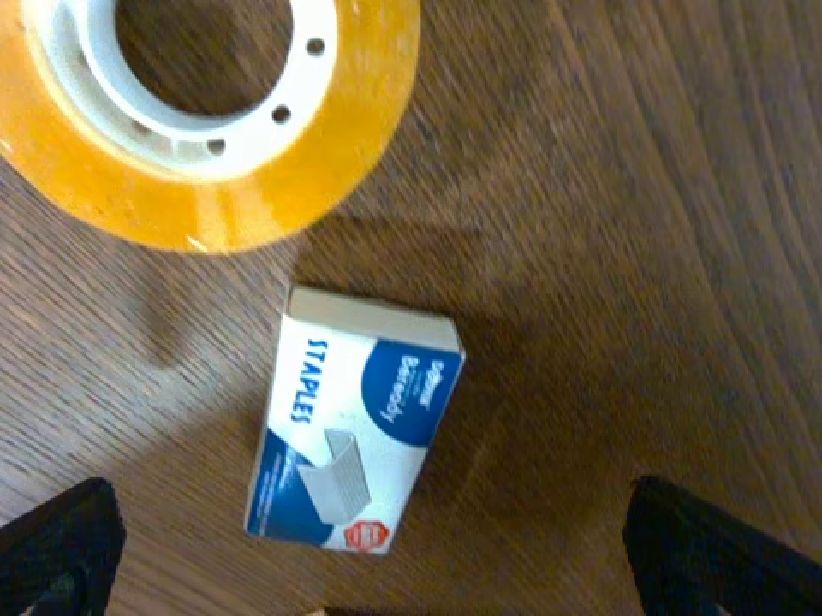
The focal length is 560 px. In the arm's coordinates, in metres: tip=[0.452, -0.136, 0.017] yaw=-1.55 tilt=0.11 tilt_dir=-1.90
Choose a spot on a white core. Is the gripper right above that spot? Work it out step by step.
White core: at (206, 146)
Going straight down, the gripper lands at: (371, 467)
Gap right in the picture ~ -0.022 m
Gap up in the picture ~ 0.059 m
Picture right, in the arm's axes = (cos(yaw), sin(yaw)) = (cos(-1.55), sin(-1.55)) = (0.021, -1.000)
Picture up, in the arm's axes = (-sin(yaw), cos(yaw)) = (1.000, 0.021)
Move = gap right * picture right + gap up * picture up = -0.022 * (0.021, -1.000) + 0.059 * (1.000, 0.021) = (0.059, 0.023) m
Goal = tip + move = (0.452, -0.136) + (0.059, 0.023) = (0.511, -0.113) m
Length of the move = sqrt(0.059**2 + 0.023**2) = 0.063 m
Lined up (within 0.02 m)? 0.063 >= 0.02, so no
